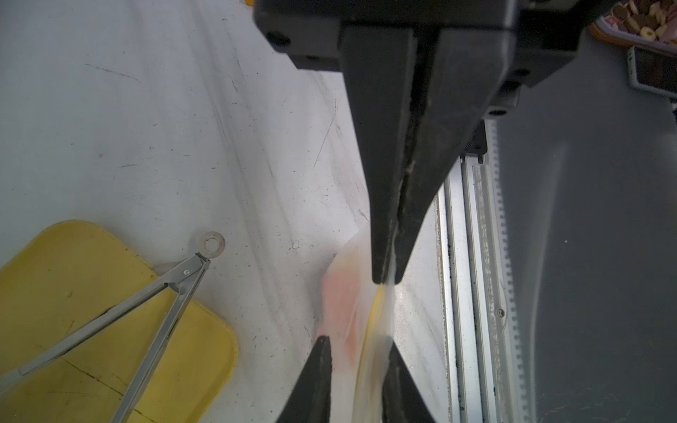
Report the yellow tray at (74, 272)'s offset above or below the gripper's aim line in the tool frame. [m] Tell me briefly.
Go 0.062 m down.
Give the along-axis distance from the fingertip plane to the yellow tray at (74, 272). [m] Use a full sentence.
Only counting the approach direction, the yellow tray at (74, 272) is forward of the fingertip plane by 0.115 m.
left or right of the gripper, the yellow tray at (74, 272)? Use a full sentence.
Compared with the jaws, the yellow tray at (74, 272) is off to the left.
